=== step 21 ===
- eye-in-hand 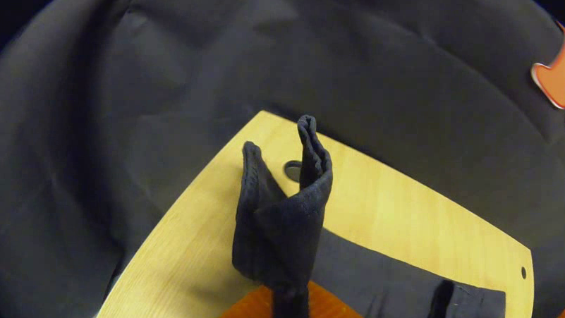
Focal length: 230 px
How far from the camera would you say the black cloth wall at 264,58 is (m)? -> 0.379
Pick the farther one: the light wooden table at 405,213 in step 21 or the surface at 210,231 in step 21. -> light wooden table at 405,213 in step 21
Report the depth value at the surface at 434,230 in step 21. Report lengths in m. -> 0.419
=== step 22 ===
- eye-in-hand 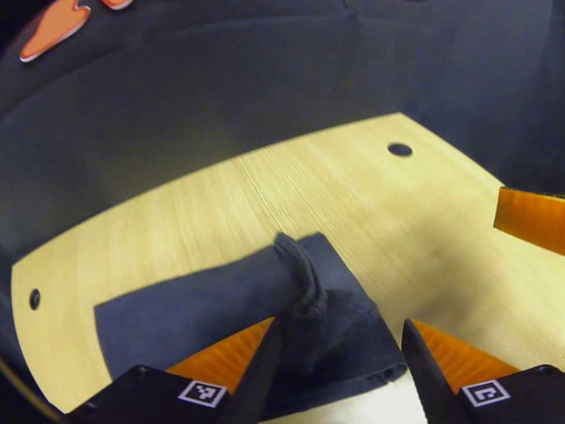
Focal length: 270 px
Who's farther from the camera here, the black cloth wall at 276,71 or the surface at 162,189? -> surface at 162,189
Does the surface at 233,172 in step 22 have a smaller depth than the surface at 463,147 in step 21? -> No.
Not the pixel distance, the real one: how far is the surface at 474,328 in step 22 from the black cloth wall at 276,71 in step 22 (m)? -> 0.550
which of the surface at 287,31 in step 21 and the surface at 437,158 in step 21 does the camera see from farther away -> surface at 437,158 in step 21
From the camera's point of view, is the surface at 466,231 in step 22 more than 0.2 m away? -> Yes.
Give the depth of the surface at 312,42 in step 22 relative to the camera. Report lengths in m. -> 0.369
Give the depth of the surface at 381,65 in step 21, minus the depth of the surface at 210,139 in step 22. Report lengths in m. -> -0.135
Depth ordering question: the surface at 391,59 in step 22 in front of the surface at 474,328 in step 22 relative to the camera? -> No.
